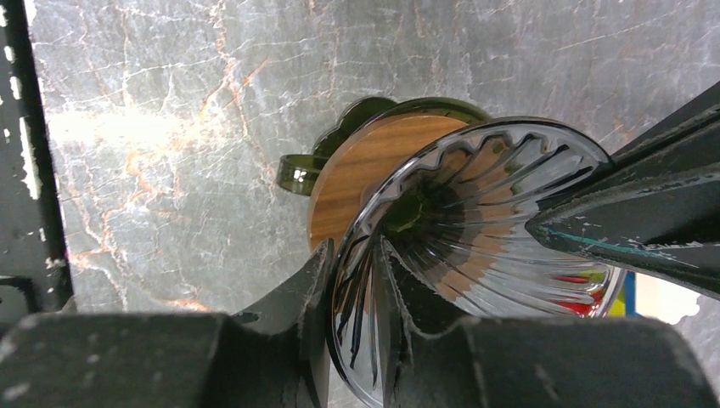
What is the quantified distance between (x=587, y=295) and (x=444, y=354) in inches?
5.67

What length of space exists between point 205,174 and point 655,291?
0.319m

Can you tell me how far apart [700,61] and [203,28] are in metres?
0.367

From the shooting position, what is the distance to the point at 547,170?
0.134 m

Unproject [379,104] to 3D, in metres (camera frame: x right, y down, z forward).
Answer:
(0.014, -0.066, 0.240)

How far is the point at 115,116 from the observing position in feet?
0.681

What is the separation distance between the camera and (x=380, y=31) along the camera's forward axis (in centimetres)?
22.6

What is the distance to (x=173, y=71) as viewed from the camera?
0.678ft

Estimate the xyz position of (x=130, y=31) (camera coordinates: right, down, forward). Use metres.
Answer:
(-0.122, -0.094, 0.195)

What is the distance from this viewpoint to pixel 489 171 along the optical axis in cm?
14.4

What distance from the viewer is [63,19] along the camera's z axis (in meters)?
0.187

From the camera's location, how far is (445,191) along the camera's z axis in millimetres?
162

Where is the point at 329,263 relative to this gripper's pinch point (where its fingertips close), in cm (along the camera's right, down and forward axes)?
(-0.8, 0.3, -2.5)

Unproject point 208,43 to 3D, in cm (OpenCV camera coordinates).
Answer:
(-8.5, -9.1, 20.6)

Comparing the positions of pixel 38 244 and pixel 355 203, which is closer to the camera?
pixel 355 203

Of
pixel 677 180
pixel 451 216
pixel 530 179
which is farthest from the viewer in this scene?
pixel 451 216

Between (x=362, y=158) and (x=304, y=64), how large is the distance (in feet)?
0.340

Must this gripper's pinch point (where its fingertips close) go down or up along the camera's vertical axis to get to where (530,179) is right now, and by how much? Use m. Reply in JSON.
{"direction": "up", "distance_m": 0.027}

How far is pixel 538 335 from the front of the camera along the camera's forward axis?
0.108 feet

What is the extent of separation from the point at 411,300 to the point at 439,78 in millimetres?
197

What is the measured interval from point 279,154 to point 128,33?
0.103 meters

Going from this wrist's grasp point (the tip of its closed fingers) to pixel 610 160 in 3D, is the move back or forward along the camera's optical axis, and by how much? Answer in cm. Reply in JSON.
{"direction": "back", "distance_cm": 2.9}

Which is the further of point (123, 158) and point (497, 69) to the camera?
point (497, 69)

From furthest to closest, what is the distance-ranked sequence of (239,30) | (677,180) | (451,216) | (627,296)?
(627,296) → (239,30) → (451,216) → (677,180)

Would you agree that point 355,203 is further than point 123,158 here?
No

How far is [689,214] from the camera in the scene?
0.322 ft

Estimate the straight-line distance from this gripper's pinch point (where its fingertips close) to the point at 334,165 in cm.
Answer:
3.4
